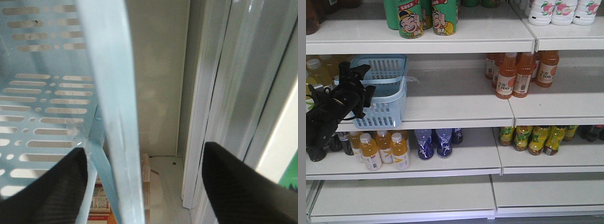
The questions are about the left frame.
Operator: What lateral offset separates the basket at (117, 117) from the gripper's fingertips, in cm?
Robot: Left: 1.0 centimetres.
